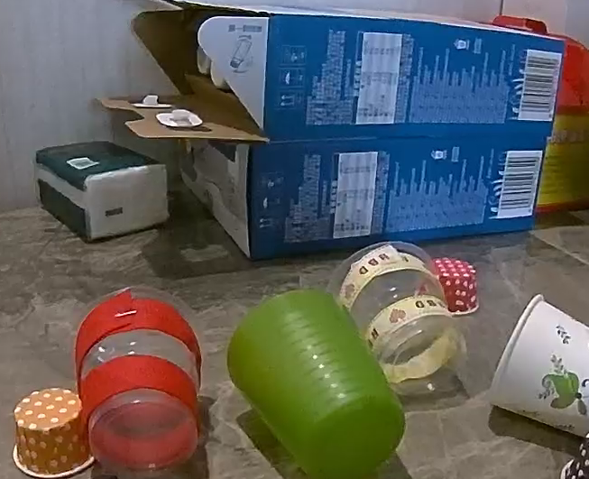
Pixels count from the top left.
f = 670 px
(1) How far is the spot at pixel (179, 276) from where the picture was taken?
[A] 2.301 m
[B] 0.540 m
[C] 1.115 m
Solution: B
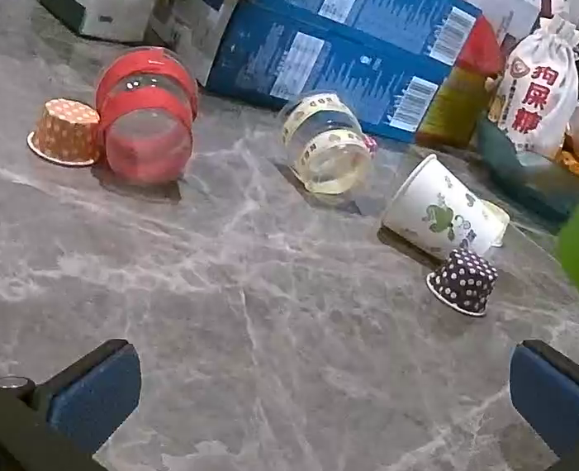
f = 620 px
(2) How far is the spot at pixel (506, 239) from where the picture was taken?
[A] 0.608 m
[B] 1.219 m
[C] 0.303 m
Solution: A
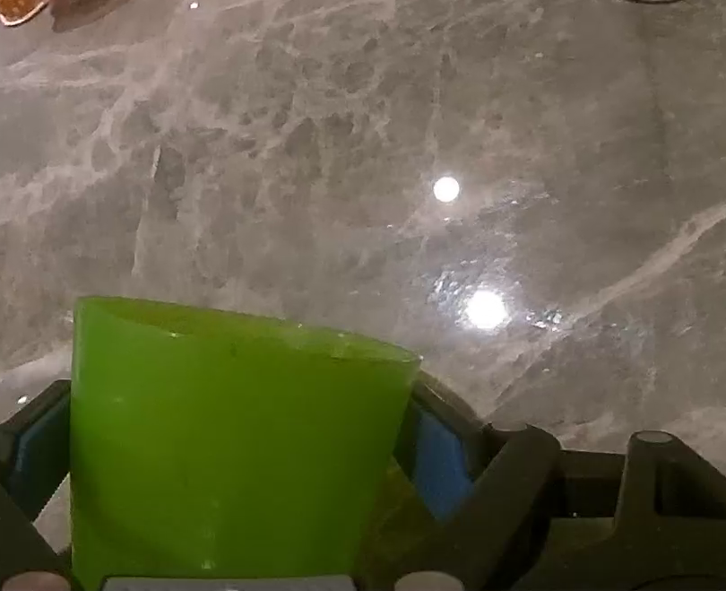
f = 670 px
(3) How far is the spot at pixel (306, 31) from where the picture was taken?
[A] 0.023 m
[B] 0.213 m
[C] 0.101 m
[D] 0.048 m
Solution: B
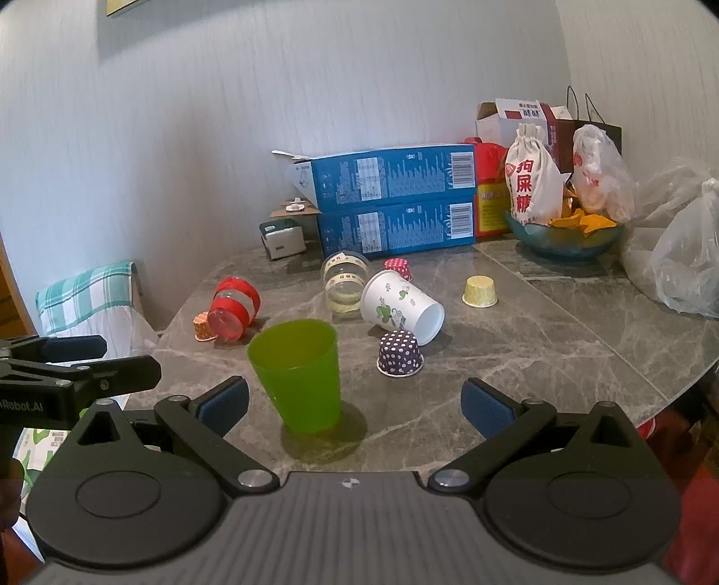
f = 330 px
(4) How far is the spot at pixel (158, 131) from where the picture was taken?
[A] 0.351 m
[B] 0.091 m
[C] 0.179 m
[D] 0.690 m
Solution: D
